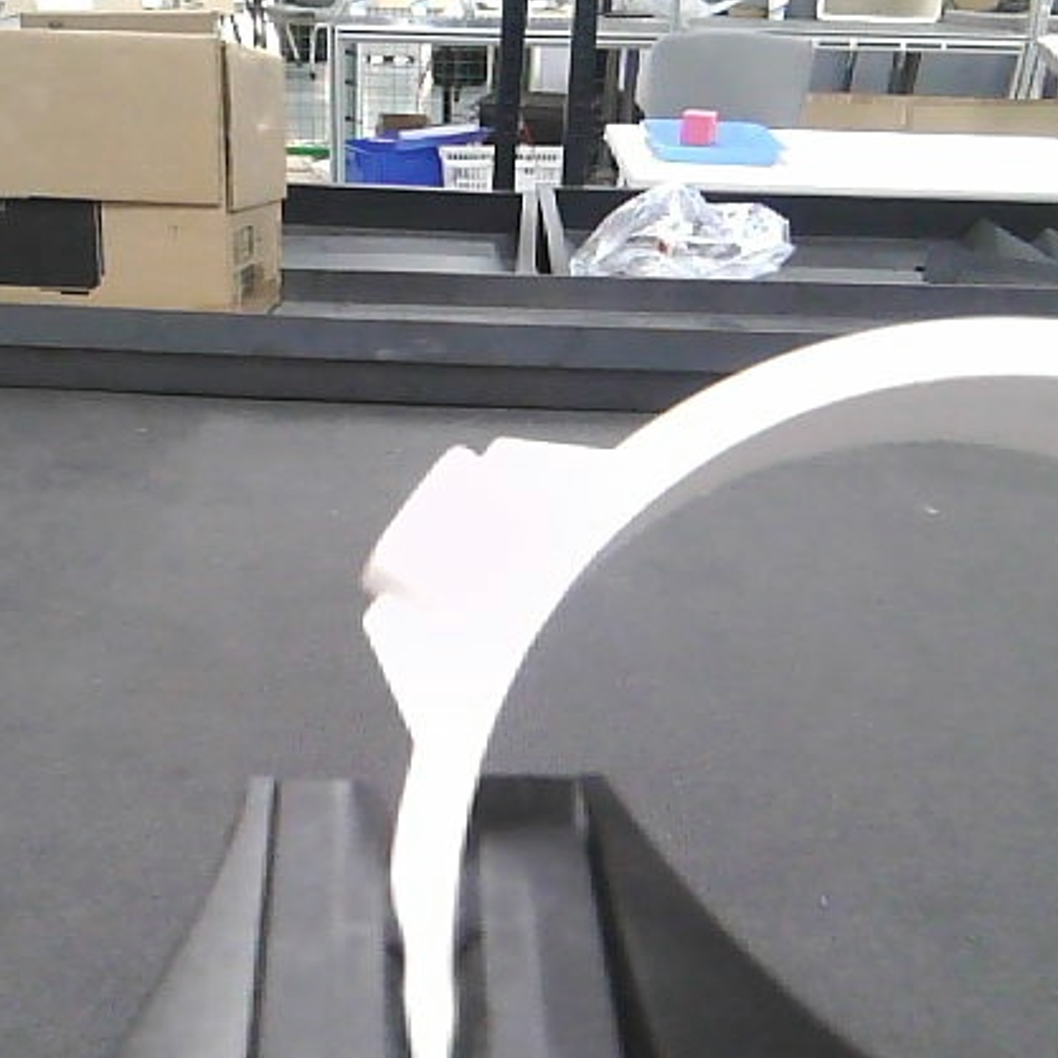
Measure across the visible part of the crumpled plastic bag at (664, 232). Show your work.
True span ≈ 25.6 cm
Edge pixels: (592, 232), (790, 232)
Span in the image = 790 - 592 = 198 px
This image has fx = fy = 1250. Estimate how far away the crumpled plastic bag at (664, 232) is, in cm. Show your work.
Distance from the camera = focal length · true span / span in the image = 1250 · 25.6 / 198 = 161.6 cm
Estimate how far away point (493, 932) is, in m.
0.088
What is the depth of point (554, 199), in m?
1.759
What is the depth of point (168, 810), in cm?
58.5
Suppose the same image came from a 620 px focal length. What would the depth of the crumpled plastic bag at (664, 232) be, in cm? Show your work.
Distance from the camera = focal length · true span / span in the image = 620 · 25.6 / 198 = 80.2 cm
